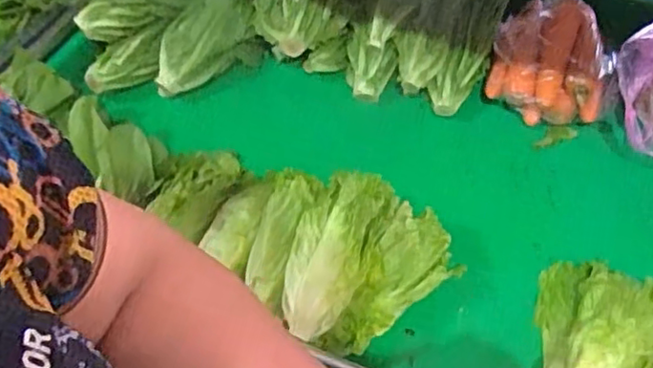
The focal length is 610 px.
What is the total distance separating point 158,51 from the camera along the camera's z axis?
1098mm

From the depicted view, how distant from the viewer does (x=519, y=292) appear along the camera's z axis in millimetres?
831

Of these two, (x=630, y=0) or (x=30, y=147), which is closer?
(x=30, y=147)

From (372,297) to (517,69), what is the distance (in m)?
0.437

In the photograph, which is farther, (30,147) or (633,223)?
(633,223)

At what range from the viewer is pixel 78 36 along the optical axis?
46.29 inches

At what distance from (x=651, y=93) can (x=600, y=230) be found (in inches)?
12.52

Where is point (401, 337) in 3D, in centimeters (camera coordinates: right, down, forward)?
(10.2, 20.2, 80.5)

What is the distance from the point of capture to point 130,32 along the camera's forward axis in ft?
3.550

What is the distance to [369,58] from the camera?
1.018m

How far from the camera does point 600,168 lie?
3.345 ft

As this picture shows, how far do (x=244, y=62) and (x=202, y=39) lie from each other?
8.5 cm

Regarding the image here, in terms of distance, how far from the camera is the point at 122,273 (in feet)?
1.279

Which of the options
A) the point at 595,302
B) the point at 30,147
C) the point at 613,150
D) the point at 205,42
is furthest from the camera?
the point at 205,42

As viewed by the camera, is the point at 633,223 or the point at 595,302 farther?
the point at 633,223

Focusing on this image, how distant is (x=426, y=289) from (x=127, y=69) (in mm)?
653

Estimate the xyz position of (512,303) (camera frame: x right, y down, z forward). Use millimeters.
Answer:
(258, 165, 818)

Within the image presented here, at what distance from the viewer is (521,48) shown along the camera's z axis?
3.357 feet

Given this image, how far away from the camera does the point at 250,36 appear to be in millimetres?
1094

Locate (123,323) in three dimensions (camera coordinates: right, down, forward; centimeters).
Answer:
(-11.6, 8.1, 38.3)

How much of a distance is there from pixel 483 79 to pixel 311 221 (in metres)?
0.413

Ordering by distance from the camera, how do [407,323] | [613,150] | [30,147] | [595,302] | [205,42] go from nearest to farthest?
[30,147] → [595,302] → [407,323] → [613,150] → [205,42]

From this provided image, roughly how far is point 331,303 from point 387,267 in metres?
0.106
